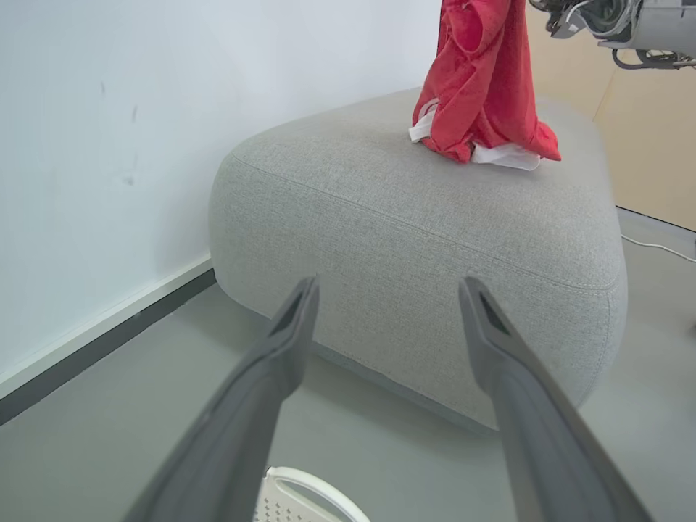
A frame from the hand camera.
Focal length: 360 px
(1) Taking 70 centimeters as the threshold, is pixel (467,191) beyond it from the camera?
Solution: nope
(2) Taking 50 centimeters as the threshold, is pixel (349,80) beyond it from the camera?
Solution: yep
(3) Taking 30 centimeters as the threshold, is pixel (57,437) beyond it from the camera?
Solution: yep
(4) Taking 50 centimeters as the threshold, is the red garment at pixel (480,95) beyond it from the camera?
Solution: nope
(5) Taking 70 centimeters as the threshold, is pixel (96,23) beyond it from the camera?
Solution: nope
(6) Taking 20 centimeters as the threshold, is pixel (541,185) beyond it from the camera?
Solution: yep
